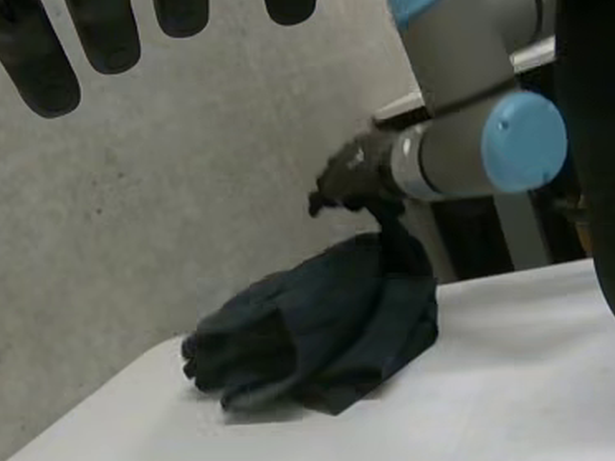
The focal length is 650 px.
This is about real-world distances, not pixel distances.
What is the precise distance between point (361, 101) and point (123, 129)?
85.6 cm

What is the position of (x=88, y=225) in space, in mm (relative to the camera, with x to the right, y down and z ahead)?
(-301, -6, 889)

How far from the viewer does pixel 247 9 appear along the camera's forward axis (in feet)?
4.389

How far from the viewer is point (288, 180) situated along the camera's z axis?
1.338 metres

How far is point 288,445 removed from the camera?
506 millimetres

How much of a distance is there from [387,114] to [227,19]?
64.6cm

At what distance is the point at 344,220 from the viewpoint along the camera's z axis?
4.955ft

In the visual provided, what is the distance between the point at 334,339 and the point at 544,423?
0.175 m

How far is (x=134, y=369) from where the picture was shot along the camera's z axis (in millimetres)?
854

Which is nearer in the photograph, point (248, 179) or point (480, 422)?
point (480, 422)

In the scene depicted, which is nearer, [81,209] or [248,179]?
[81,209]

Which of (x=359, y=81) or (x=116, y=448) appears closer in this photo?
(x=116, y=448)

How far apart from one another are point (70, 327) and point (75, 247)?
0.109 metres

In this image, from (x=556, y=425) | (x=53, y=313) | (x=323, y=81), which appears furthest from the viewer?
(x=323, y=81)

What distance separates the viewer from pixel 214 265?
1.090m

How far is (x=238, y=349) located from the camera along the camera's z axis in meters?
0.582

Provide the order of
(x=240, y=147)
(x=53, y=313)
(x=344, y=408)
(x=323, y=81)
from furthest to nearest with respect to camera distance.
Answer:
(x=323, y=81), (x=240, y=147), (x=53, y=313), (x=344, y=408)

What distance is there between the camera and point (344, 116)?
1.616 meters

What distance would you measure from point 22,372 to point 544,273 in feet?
1.967

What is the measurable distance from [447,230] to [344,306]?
1.457 meters

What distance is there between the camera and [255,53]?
1.330m

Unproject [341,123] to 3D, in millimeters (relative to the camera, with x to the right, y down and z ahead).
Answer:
(82, -260, 1591)

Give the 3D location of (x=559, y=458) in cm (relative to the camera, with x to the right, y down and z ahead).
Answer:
(14.9, 13.5, 37.7)
